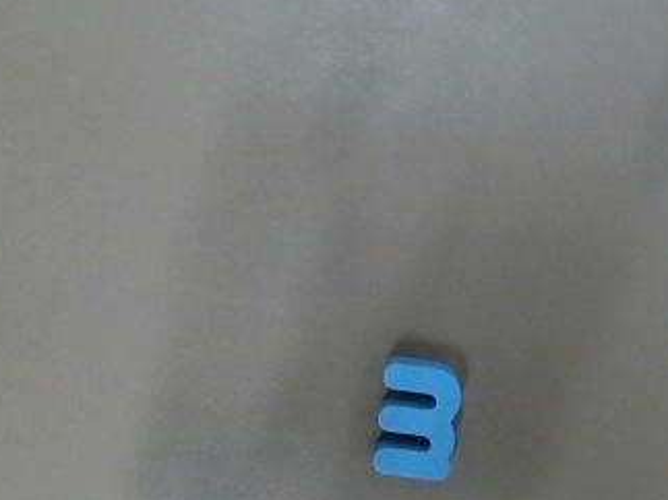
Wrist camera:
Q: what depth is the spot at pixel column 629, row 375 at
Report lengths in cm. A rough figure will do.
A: ~24cm
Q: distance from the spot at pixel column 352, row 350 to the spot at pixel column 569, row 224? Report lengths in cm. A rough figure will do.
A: ~8cm
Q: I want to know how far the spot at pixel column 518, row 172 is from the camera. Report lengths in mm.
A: ~237mm
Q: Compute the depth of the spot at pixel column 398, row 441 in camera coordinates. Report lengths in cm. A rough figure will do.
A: ~25cm
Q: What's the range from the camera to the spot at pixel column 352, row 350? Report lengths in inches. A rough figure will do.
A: ~10in
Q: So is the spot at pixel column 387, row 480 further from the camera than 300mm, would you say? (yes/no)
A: No
